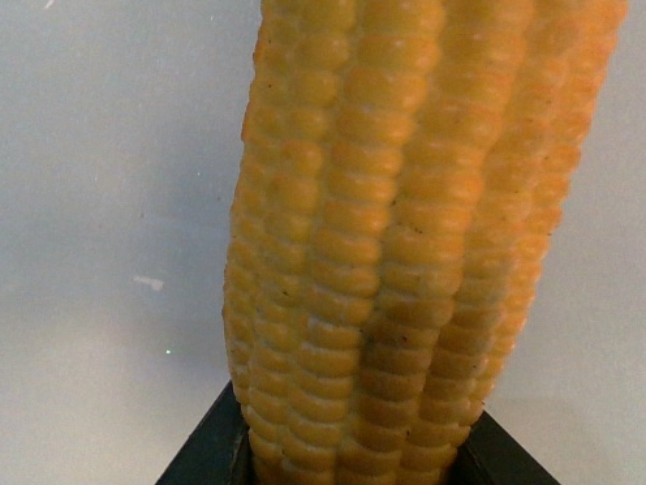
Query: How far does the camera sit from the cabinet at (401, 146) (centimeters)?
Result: No cabinet in this image.
Query: Depth comparison between point (284, 103) and point (175, 52): which is farther?
Result: Point (175, 52).
Query: how far away is point (130, 4) from the camera in this shot
In centimeters, please.
Result: About 11.2 cm.
Query: Need depth of the cob at (400, 228) from the camera. In centimeters, please.
Result: About 6.0 cm.
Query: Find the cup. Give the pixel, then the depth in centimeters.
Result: Cup not found.
